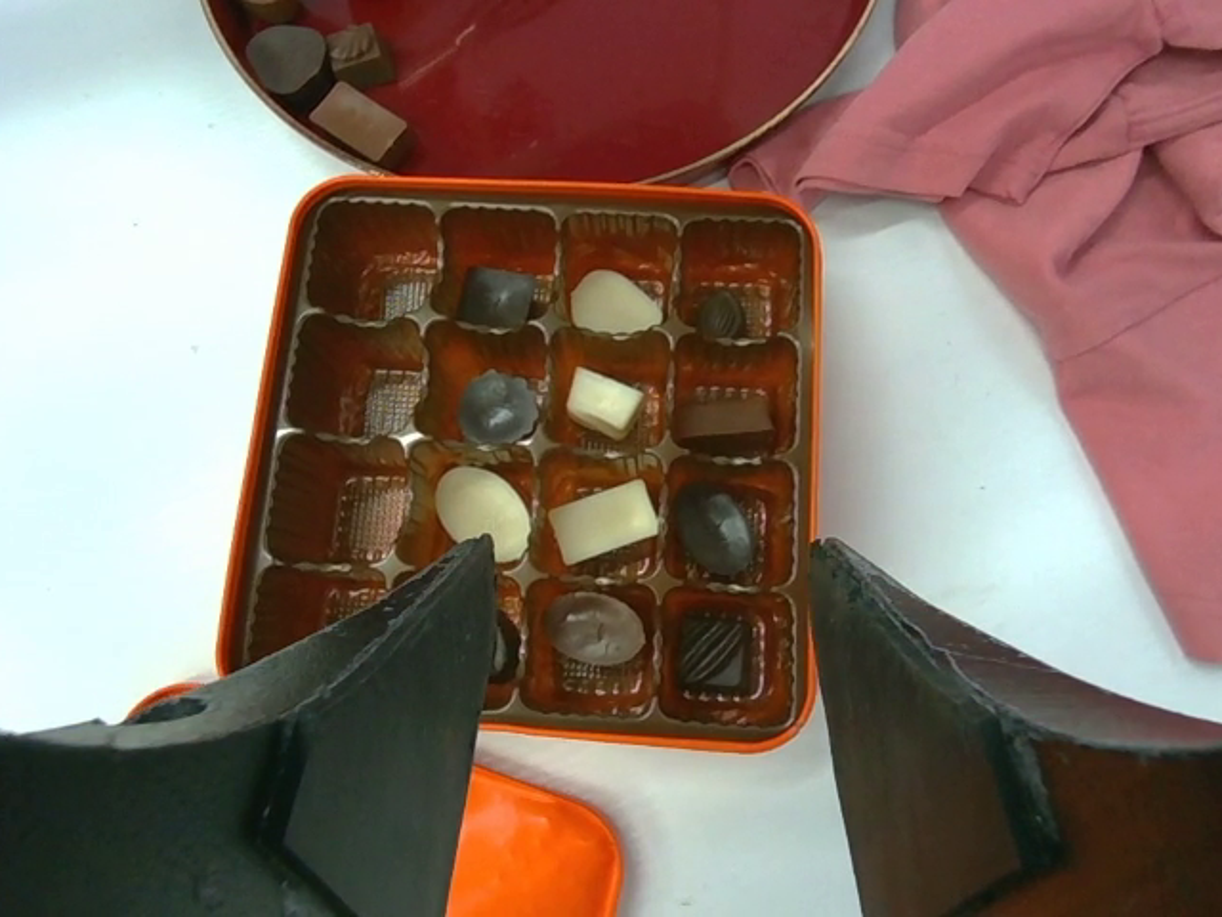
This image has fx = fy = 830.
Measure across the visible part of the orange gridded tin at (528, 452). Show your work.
Physical size ≈ 18.2 cm
Endpoints: (255, 426), (815, 480)
Size in the image = √((815 − 255)² + (480 − 426)²) = 563 px
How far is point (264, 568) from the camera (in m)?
0.261
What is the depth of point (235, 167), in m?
0.350
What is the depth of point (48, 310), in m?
0.336
